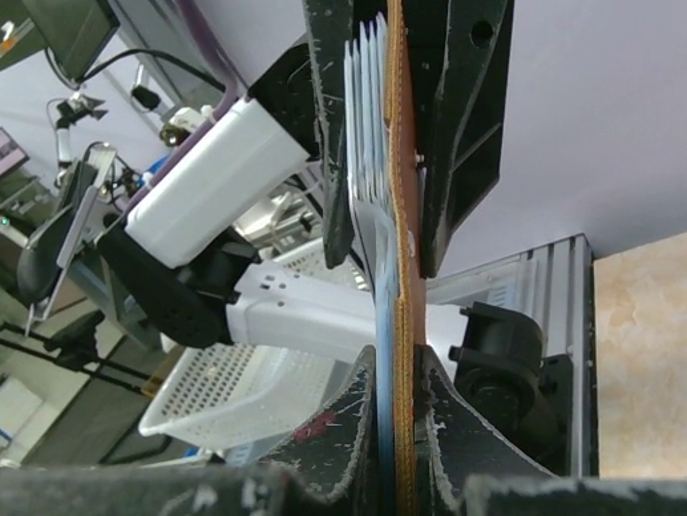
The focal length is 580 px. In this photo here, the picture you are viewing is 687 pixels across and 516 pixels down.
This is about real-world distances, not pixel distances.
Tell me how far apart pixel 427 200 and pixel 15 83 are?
3.899 m

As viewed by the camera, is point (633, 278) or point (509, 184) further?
point (509, 184)

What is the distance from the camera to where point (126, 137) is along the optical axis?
3.724 m

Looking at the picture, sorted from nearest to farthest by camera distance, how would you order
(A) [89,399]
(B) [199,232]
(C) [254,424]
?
(B) [199,232] → (C) [254,424] → (A) [89,399]

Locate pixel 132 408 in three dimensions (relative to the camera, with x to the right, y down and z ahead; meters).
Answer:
(-1.164, 0.844, 3.344)

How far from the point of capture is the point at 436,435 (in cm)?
8.6

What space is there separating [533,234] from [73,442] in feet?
11.430

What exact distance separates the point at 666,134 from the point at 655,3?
0.144 meters

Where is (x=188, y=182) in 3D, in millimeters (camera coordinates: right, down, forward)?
(-105, -51, 413)

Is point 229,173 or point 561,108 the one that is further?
point 561,108

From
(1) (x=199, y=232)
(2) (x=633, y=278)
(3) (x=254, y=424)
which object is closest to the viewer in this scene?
(1) (x=199, y=232)

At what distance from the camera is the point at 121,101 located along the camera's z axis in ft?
12.049

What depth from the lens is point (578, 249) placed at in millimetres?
699

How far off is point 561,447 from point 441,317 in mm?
168

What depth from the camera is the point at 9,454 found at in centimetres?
398.4

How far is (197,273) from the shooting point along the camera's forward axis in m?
0.474

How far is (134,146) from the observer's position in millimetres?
3747

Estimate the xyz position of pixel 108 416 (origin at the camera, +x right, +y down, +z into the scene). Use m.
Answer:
(-1.345, 0.921, 3.480)

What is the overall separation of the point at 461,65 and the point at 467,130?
0.030 m

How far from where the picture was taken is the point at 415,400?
10.2 centimetres

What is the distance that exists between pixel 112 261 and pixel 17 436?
14.030 ft

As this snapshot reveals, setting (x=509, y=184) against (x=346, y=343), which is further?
(x=509, y=184)

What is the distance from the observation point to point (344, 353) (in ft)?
1.568
